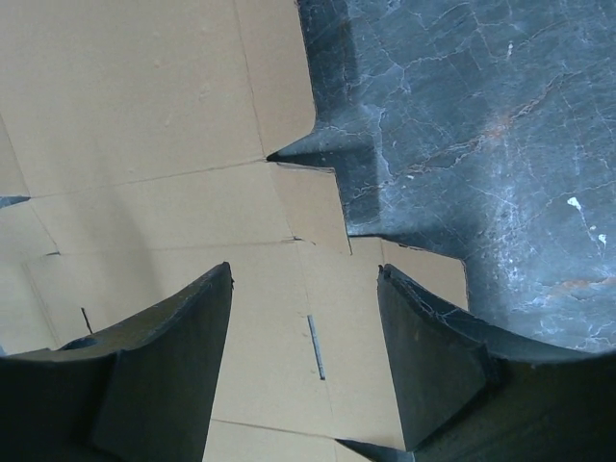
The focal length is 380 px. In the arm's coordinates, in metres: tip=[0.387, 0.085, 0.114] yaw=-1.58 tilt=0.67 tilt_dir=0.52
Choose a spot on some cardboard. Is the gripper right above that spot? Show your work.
Cardboard: at (146, 113)
Going straight down, the gripper lands at: (363, 211)
Offset right in the image ≈ -0.161 m
Offset up in the image ≈ 0.059 m
Image right, in the arm's axes = (cos(yaw), sin(yaw)) = (cos(-1.58), sin(-1.58)) = (-0.009, -1.000)
Image up, in the arm's axes = (-sin(yaw), cos(yaw)) = (1.000, -0.009)
Move = offset right * image right + offset up * image up = -0.161 * (-0.009, -1.000) + 0.059 * (1.000, -0.009) = (0.060, 0.160) m
New position = tip + move = (0.387, 0.085) + (0.060, 0.160) = (0.447, 0.245) m
Distance to move = sqrt(0.060^2 + 0.160^2) = 0.171 m
Lined up (within 0.02 m)? 0.171 >= 0.02, so no
